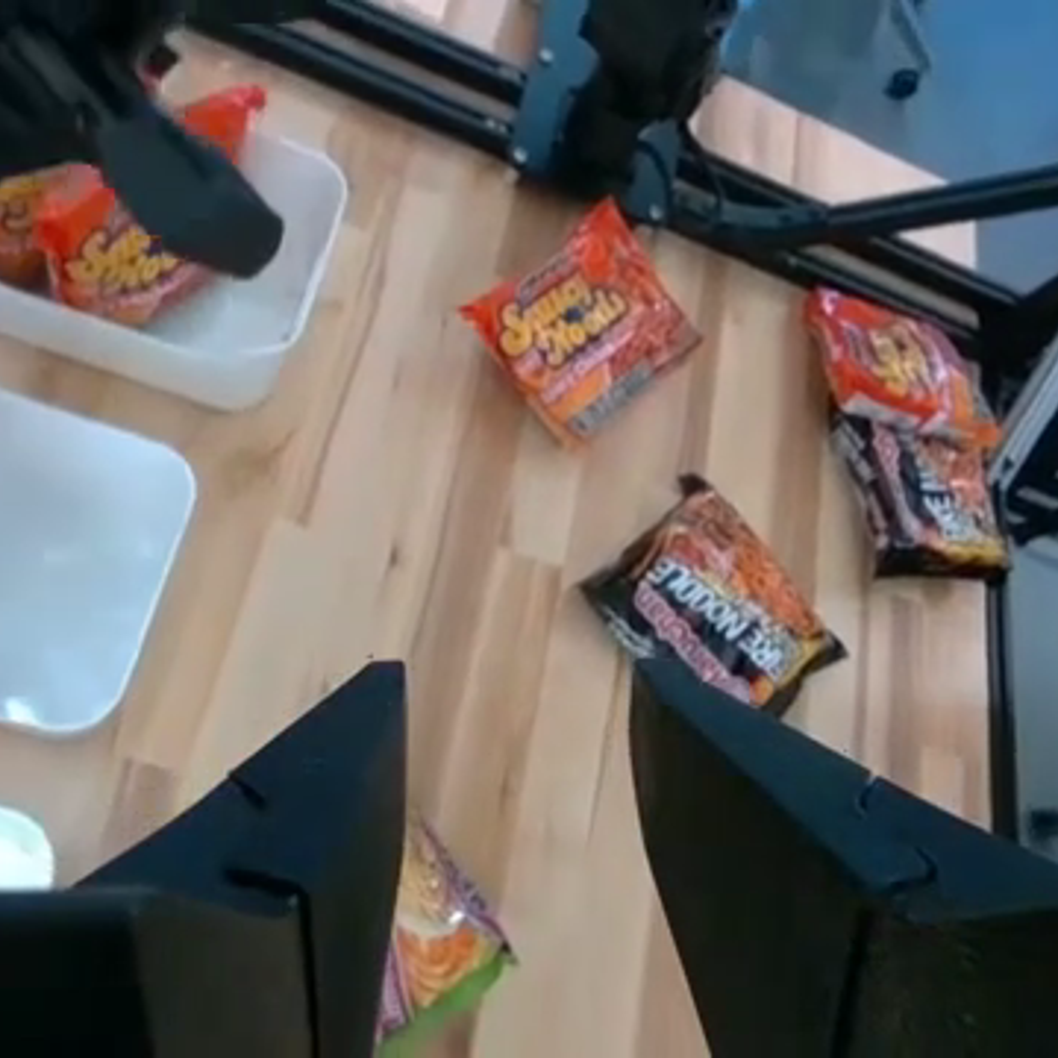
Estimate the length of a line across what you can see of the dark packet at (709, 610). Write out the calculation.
True size ~ 13.2 cm
Endpoints: (641, 535), (790, 701)
Size in pixels = sqrt((790 - 641)**2 + (701 - 535)**2) = 223 px
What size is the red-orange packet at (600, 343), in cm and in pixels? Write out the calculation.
True size ~ 10.0 cm
Endpoints: (541, 265), (637, 391)
Size in pixels = sqrt((637 - 541)**2 + (391 - 265)**2) = 158 px
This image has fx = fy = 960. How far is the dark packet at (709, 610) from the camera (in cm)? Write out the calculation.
Distance from the camera = focal length * true size / size in pixels = 960 * 13.2 / 223 = 56.8 cm
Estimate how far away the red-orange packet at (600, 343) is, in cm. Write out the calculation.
Distance from the camera = focal length * true size / size in pixels = 960 * 10.0 / 158 = 60.8 cm
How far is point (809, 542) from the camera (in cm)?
64.8
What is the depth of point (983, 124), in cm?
221.6
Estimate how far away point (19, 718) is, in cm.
45.9
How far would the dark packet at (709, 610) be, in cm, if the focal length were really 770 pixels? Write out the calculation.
Distance from the camera = focal length * true size / size in pixels = 770 * 13.2 / 223 = 45.6 cm
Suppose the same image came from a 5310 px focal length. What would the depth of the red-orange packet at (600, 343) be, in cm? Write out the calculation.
Distance from the camera = focal length * true size / size in pixels = 5310 * 10.0 / 158 = 336.1 cm
